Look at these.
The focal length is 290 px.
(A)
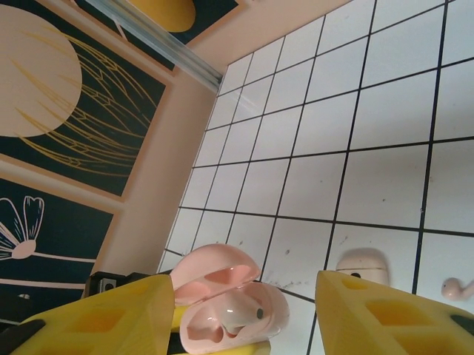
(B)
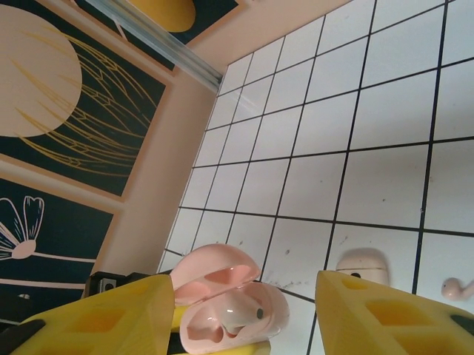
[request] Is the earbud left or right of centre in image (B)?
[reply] right
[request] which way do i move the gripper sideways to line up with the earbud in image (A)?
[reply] right
